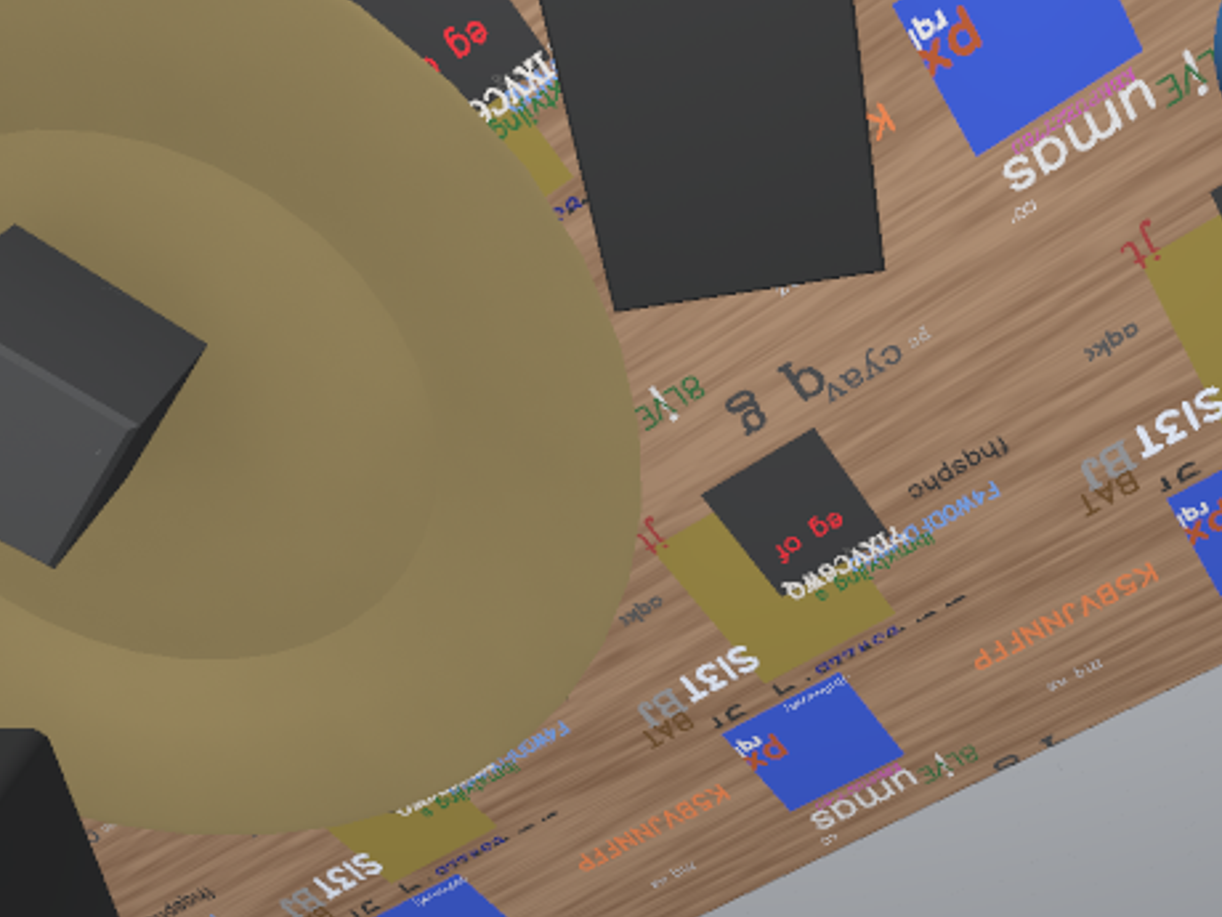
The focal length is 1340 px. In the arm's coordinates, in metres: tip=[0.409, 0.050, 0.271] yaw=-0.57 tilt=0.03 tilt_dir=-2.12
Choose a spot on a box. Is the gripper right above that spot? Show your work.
Box: pixel (718, 142)
Where the gripper would land: (764, 127)
Error right in the picture ≈ -0.009 m
Error up in the picture ≈ -0.003 m
Picture right, in the arm's axes = (cos(yaw), sin(yaw)) = (cos(-0.57), sin(-0.57)) = (0.842, -0.540)
Picture up, in the arm's axes = (-sin(yaw), cos(yaw)) = (0.540, 0.842)
Move = error right · picture right + error up · picture up = -0.009 · (0.842, -0.540) + (-0.003) · (0.540, 0.842) = (-0.009, 0.002) m
Goal = tip + move = (0.409, 0.050) + (-0.009, 0.002) = (0.400, 0.052) m
Distance to move = √((-0.009)² + 0.002²) = 0.009 m
Lined up (within 0.02 m)? 0.009 < 0.02, so yes
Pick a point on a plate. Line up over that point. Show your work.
Plate: pixel (322, 429)
Where the gripper would land: (764, 127)
Error right in the picture ≈ -0.117 m
Error up in the picture ≈ -0.092 m
Picture right, in the arm's axes = (cos(yaw), sin(yaw)) = (cos(-0.57), sin(-0.57)) = (0.842, -0.540)
Picture up, in the arm's axes = (-sin(yaw), cos(yaw)) = (0.540, 0.842)
Move = error right · picture right + error up · picture up = -0.117 · (0.842, -0.540) + (-0.092) · (0.540, 0.842) = (-0.148, -0.014) m
Goal = tip + move = (0.409, 0.050) + (-0.148, -0.014) = (0.261, 0.036) m
Distance to move = √((-0.148)² + (-0.014)²) = 0.149 m
Lined up already (within 0.02 m)? 0.149 ≥ 0.02, so no
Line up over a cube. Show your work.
Cube: pixel (54, 392)
Where the gripper would land: (764, 127)
Error right in the picture ≈ -0.155 m
Error up in the picture ≈ -0.058 m
Picture right, in the arm's axes = (cos(yaw), sin(yaw)) = (cos(-0.57), sin(-0.57)) = (0.842, -0.540)
Picture up, in the arm's axes = (-sin(yaw), cos(yaw)) = (0.540, 0.842)
Move = error right · picture right + error up · picture up = -0.155 · (0.842, -0.540) + (-0.058) · (0.540, 0.842) = (-0.162, 0.035) m
Goal = tip + move = (0.409, 0.050) + (-0.162, 0.035) = (0.247, 0.085) m
Distance to move = √((-0.162)² + 0.035²) = 0.166 m
Lined up already (within 0.02 m)? 0.166 ≥ 0.02, so no
